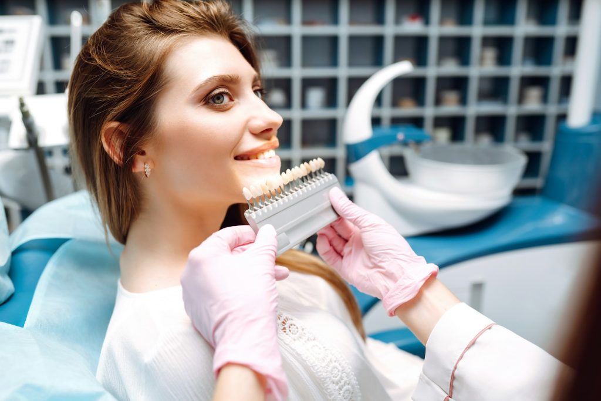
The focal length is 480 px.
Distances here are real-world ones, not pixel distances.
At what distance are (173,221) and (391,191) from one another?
33.0 inches

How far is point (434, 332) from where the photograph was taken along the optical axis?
0.69 meters

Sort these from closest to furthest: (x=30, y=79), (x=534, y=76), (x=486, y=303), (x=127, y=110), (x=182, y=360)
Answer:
(x=182, y=360)
(x=127, y=110)
(x=30, y=79)
(x=486, y=303)
(x=534, y=76)

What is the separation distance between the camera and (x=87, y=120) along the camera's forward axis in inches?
31.9

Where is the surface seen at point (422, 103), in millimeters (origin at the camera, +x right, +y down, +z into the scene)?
(943, -750, 3699)

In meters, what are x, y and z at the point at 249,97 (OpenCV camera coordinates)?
(-0.08, -0.17, 0.79)

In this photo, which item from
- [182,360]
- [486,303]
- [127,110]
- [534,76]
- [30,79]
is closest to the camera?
[182,360]

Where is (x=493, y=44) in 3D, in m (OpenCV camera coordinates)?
(1.54, -1.24, 3.79)

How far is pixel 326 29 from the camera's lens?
3410 millimetres

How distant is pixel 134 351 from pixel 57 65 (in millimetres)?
3370

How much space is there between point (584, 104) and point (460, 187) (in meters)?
0.47

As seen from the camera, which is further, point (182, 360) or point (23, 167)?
point (23, 167)

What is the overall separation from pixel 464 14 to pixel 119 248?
11.4ft

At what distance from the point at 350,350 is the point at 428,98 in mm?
3100

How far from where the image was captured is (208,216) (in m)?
0.86

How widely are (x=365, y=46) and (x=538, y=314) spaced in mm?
2731

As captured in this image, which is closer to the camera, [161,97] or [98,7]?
[161,97]

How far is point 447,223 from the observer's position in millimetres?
1536

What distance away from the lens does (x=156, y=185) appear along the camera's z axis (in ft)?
2.66

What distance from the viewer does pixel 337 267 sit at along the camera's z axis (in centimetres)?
85

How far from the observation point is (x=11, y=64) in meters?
1.15

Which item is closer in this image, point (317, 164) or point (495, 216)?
point (317, 164)

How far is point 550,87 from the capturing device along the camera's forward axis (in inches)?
144
